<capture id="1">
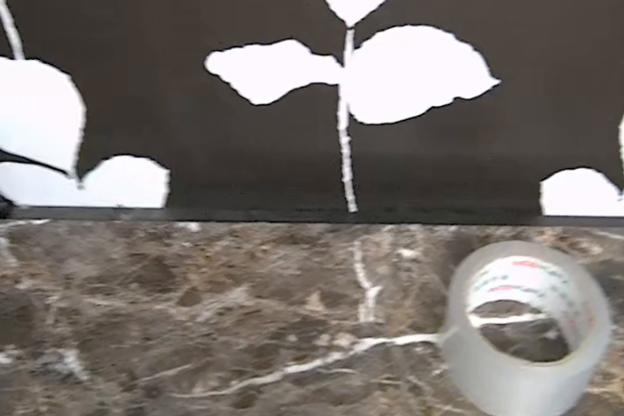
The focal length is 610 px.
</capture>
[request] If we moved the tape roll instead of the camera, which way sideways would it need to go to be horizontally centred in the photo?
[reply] Left
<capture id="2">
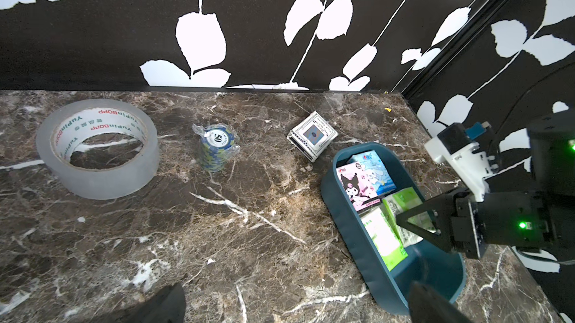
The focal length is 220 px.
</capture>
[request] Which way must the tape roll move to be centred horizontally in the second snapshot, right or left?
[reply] Right
